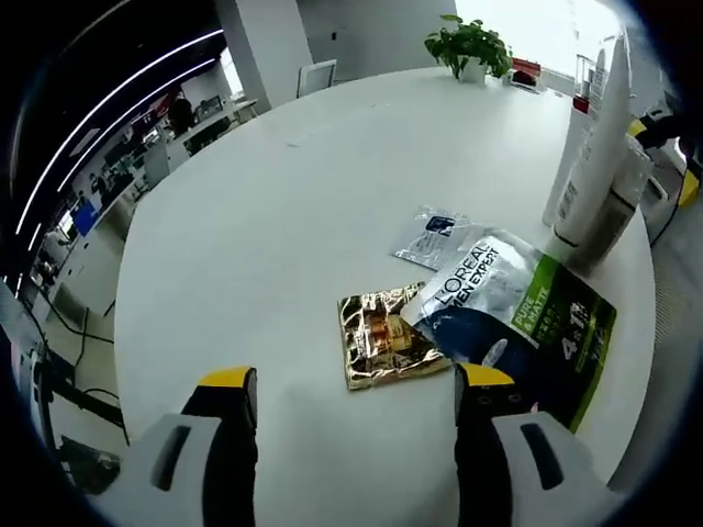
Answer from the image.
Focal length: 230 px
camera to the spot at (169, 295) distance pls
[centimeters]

approximately 20.5 cm

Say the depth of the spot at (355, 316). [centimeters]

approximately 15.4 cm

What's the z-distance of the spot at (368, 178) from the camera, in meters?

approximately 0.256 m

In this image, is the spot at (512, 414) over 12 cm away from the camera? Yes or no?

no

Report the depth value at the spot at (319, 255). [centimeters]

approximately 19.6 cm

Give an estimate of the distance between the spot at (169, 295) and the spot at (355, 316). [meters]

approximately 0.224 m

